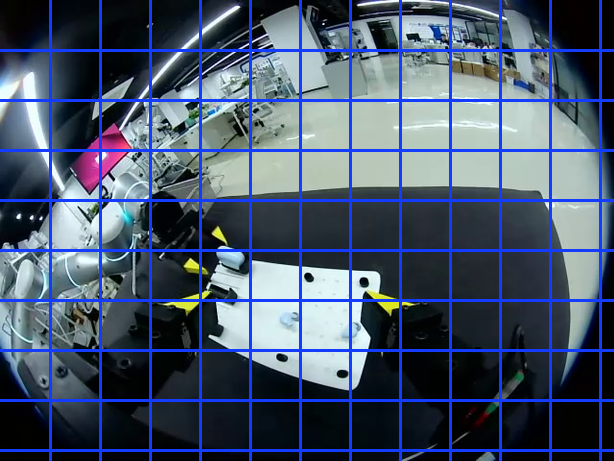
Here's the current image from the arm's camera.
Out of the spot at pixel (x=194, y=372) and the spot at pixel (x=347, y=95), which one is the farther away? the spot at pixel (x=347, y=95)
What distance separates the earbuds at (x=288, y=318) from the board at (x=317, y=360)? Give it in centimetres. 7.3 centimeters
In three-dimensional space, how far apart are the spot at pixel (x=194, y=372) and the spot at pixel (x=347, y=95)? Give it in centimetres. 432.7 centimeters
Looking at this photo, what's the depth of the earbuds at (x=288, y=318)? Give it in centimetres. 25.9 centimeters
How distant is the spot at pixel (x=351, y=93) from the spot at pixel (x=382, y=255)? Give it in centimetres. 409.1 centimeters
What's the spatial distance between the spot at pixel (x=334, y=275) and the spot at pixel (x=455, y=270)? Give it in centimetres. 17.5 centimeters
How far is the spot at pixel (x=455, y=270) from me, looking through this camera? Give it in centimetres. 20.7 centimeters
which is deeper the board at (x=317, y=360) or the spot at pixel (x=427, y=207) the spot at pixel (x=427, y=207)
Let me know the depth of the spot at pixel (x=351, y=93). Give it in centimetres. 327.4 centimeters
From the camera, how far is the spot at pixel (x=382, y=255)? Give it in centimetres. 27.2 centimeters
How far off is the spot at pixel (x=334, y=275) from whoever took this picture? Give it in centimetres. 27.9 centimeters
